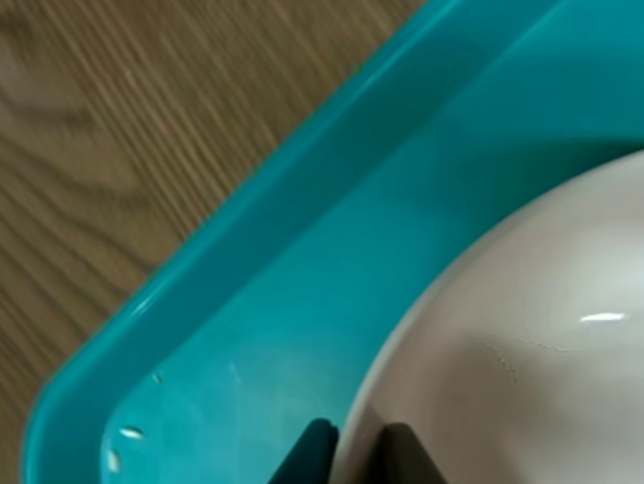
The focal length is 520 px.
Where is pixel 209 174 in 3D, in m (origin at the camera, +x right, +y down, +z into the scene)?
(-0.031, -0.019, 0.149)

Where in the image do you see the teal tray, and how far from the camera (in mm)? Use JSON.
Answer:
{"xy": [219, 357], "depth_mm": 149}

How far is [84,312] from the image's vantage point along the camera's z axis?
6.62 inches

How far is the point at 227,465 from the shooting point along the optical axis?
0.499 ft

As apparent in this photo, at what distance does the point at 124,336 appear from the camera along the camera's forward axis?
14.3cm

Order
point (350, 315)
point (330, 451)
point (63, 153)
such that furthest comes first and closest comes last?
point (63, 153) → point (350, 315) → point (330, 451)

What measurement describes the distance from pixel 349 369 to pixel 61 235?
0.330 ft

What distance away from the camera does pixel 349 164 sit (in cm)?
12.6

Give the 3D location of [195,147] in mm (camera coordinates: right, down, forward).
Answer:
(-35, -26, 150)

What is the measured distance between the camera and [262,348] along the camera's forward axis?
14.4 cm

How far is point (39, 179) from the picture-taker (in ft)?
0.56

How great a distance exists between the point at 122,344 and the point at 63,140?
0.219 feet

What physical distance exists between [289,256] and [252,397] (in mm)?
42

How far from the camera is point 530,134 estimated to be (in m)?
0.11

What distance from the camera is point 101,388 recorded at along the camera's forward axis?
0.15 metres

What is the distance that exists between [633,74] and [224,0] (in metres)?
0.10

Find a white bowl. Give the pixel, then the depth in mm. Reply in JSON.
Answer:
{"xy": [619, 341], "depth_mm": 102}

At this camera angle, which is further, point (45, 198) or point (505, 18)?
point (45, 198)

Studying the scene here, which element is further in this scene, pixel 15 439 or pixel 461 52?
pixel 15 439
